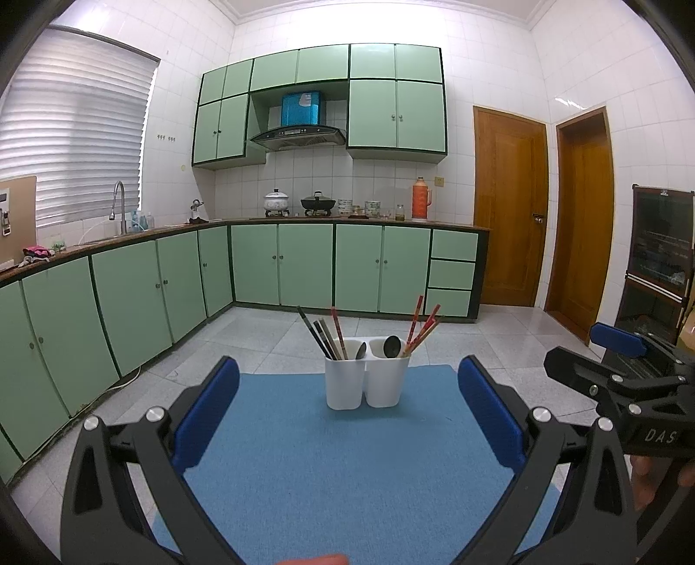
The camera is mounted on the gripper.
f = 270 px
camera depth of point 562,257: 6.9ft
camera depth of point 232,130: 6.4ft
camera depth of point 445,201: 7.6ft
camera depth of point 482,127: 6.7ft
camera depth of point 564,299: 7.1ft
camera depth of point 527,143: 6.6ft
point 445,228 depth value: 6.1ft
